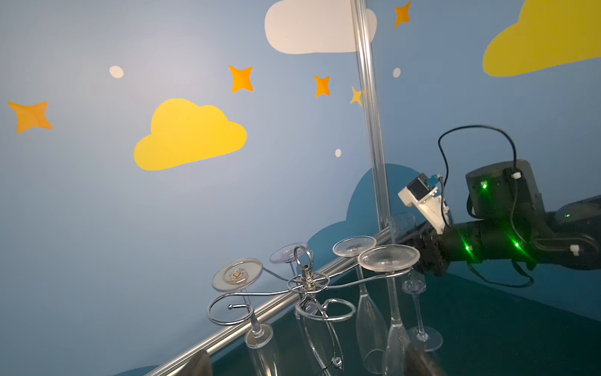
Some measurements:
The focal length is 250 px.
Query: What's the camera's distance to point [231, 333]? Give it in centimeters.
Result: Close to 62.7 centimeters.
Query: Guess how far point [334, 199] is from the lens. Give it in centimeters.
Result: Roughly 84.4 centimeters.
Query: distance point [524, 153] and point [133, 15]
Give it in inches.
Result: Approximately 33.9 inches.
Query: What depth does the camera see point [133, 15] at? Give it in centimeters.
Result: Looks like 51.5 centimeters.
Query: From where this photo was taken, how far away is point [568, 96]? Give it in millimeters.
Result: Roughly 504 millimeters.
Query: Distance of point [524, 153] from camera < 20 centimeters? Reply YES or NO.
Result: NO.
